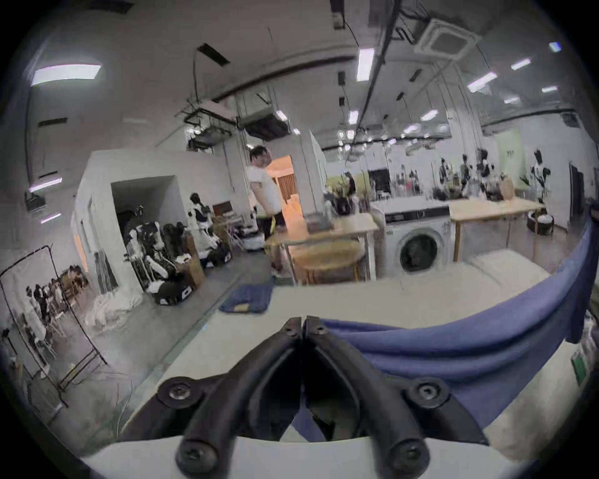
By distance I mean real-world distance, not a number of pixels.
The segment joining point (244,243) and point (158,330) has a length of 2.59 m.
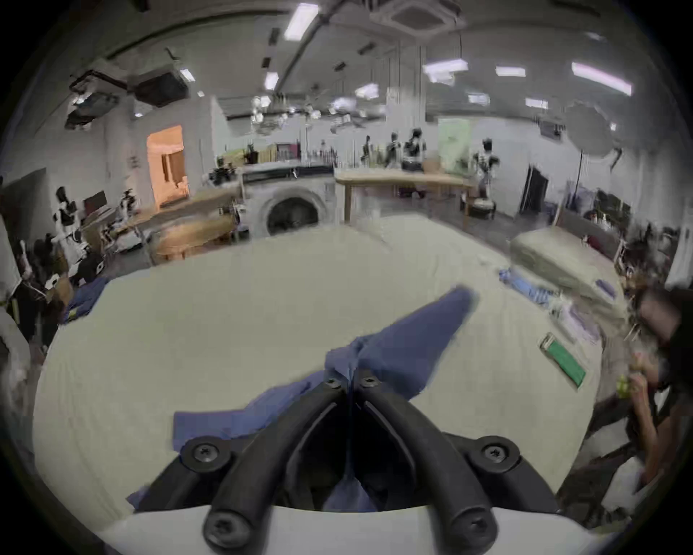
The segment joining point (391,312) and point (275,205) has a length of 1.04 m.
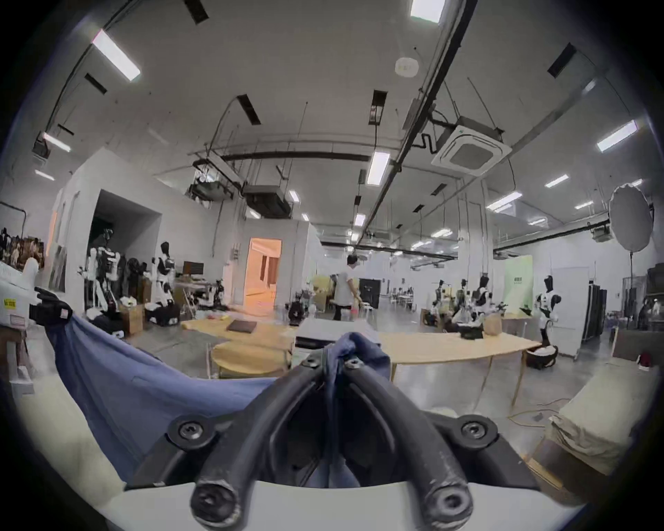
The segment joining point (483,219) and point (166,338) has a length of 8.65 m.
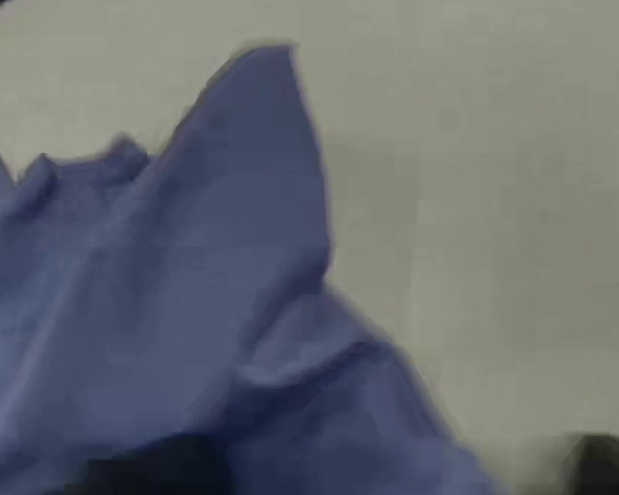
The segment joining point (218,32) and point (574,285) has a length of 0.32 m.
